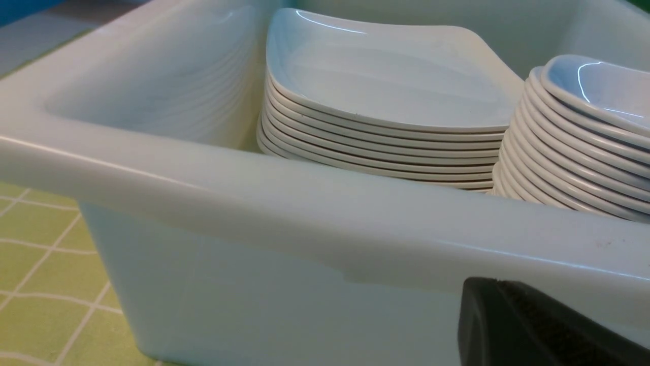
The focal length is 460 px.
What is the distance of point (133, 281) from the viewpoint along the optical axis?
0.642 ft

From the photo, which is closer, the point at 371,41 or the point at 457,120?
the point at 457,120

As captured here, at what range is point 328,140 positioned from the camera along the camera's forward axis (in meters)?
0.328

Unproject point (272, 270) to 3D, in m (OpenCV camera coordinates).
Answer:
(-0.021, 0.031, 0.172)

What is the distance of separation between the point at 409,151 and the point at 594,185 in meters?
0.125

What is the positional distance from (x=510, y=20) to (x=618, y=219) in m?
0.475

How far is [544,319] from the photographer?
94 millimetres

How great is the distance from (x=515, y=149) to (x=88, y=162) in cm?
23.2

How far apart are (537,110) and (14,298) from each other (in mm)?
306

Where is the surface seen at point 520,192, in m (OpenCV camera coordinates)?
(0.112, 0.002, 0.268)

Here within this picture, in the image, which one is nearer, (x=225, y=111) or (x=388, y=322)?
(x=388, y=322)

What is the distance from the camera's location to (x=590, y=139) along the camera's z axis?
22.9cm

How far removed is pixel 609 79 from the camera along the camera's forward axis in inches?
11.94

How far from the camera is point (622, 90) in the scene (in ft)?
0.991

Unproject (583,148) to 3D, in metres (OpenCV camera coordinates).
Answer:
(0.129, -0.020, 0.233)

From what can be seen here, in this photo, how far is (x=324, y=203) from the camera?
0.122 meters

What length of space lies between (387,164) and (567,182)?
123 mm

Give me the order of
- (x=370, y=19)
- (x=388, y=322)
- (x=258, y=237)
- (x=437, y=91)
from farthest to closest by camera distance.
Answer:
1. (x=370, y=19)
2. (x=437, y=91)
3. (x=388, y=322)
4. (x=258, y=237)

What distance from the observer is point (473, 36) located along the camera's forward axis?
50.3 centimetres

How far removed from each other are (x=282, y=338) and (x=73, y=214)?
0.193 metres

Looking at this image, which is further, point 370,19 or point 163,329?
point 370,19

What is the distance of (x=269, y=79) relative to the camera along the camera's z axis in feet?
1.104

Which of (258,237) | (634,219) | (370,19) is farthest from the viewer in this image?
(370,19)
